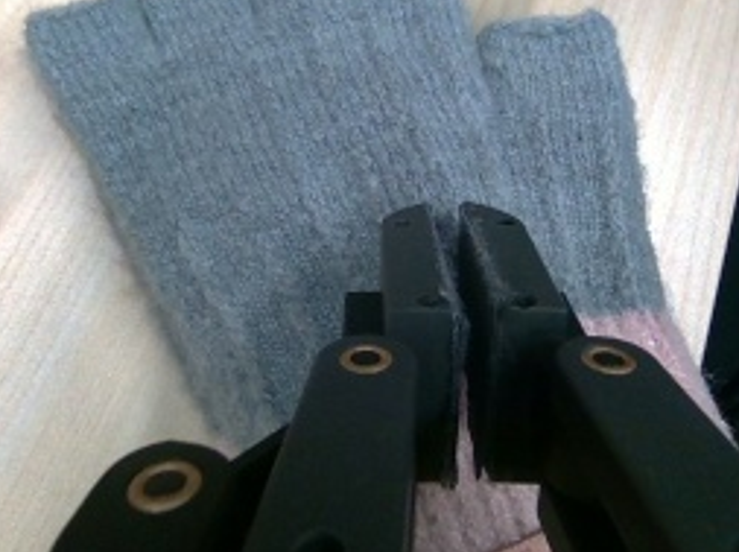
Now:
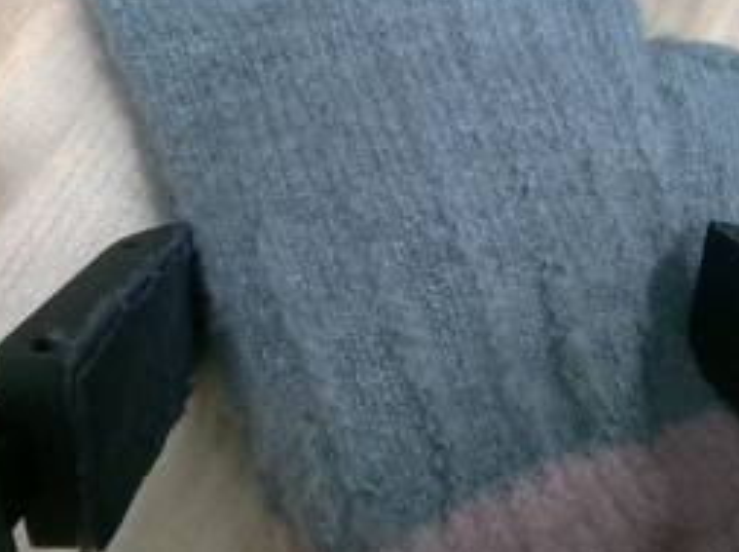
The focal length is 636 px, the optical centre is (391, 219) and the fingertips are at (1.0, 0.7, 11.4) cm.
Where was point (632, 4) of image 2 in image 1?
[459, 8]
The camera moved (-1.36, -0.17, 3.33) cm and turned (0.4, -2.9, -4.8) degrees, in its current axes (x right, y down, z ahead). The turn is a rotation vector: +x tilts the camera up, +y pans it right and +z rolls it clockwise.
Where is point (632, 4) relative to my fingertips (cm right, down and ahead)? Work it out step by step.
Match in image 1: (459, 8)
Lens distortion: small
With the camera's turn undone = (459, 8) rotated by (-0.4, 2.9, 4.8) degrees = (509, 19)
Parallax in x = 509 - 632 = -123 px
Pixels from centre = 509 - 391 = 118 px
Depth = (focal length * move right - pixels from centre * move ahead) / parallax = (636 * (-1.36) - 118 * 3.33) / (-123) = (-864.96 - 392.94) / (-123) = -1257.9 / (-123) = 10.2 cm
Right of the camera = (x - centre x) * depth / focal length = (632 - 391) * 10.2 / 636 = 3.9 cm
Down from the camera = (y - centre y) * depth / focal length = (4 - 219) * 10.2 / 636 = -3.4 cm
From the fingertips = (right, down, depth) - fingertips = (3.9, -3.4, 10.2) - (1.0, 0.7, 11.4) = (2.9, -4.1, -1.2) cm
Between the fingers? no
